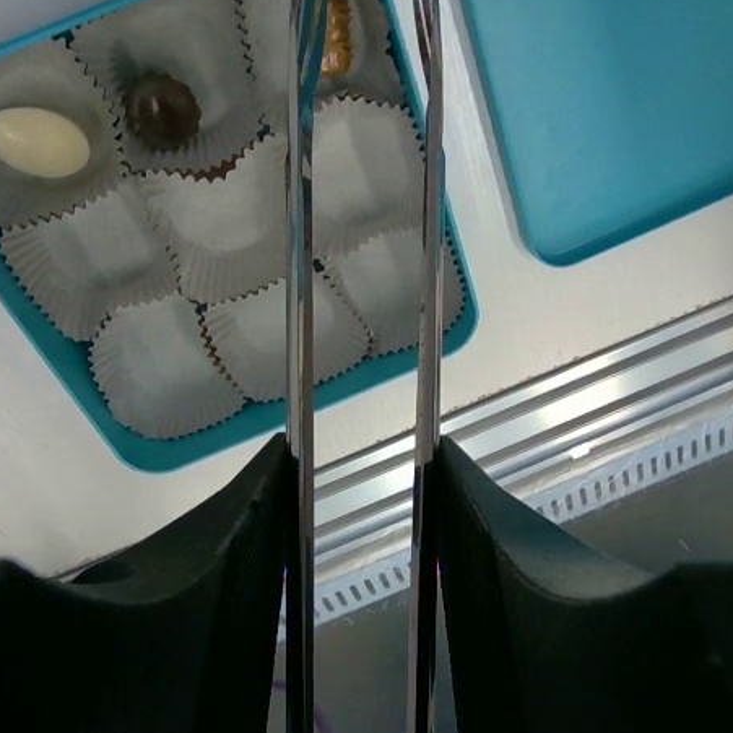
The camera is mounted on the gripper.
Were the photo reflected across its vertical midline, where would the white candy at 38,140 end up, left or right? right
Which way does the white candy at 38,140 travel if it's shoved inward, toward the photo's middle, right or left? right
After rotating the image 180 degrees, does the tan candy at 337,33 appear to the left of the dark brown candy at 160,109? yes
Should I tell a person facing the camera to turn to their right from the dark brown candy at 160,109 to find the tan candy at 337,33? no
